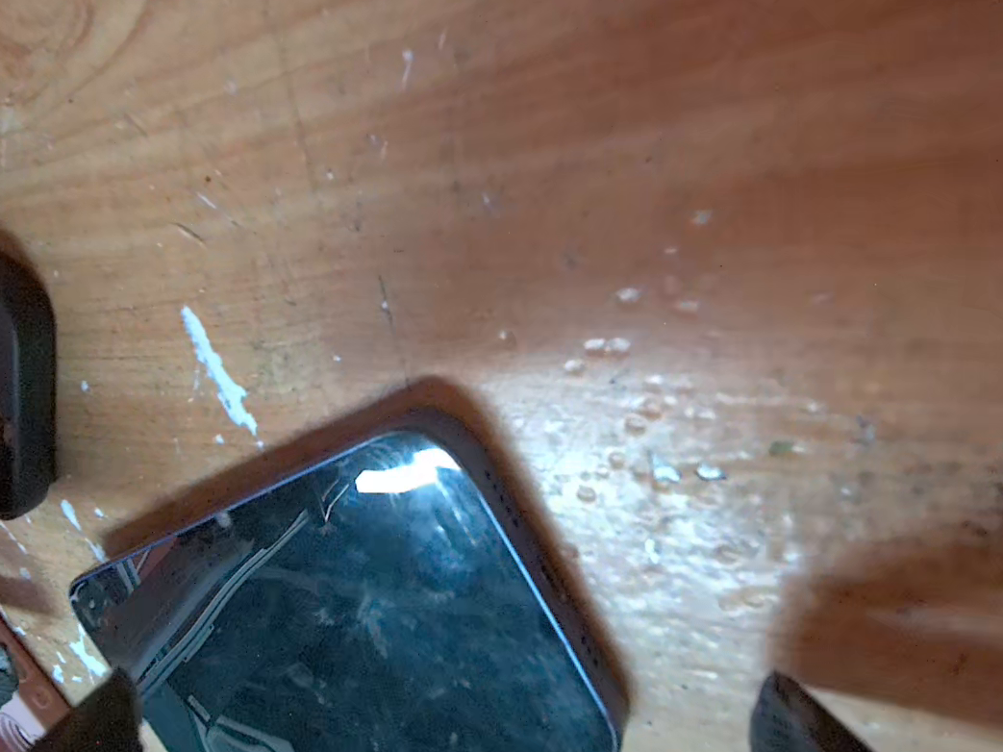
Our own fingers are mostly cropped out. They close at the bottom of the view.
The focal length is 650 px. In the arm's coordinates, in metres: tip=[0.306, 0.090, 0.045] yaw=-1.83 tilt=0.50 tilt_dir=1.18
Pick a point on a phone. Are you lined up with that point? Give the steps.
Phone: at (361, 614)
Spot straight below the gripper: (501, 600)
Offset right in the image ≈ -0.029 m
Offset up in the image ≈ -0.015 m
Image right, in the arm's axes = (cos(yaw), sin(yaw)) = (cos(-1.83), sin(-1.83)) = (-0.256, -0.967)
Image up, in the arm's axes = (-sin(yaw), cos(yaw)) = (0.967, -0.256)
Move = offset right * image right + offset up * image up = -0.029 * (-0.256, -0.967) + (-0.015) * (0.967, -0.256) = (-0.007, 0.032) m
Target = tip + move = (0.306, 0.090) + (-0.007, 0.032) = (0.299, 0.122) m
Distance to move = sqrt((-0.007)^2 + 0.032^2) = 0.033 m
Lined up (within 0.02 m)? 0.033 >= 0.02, so no
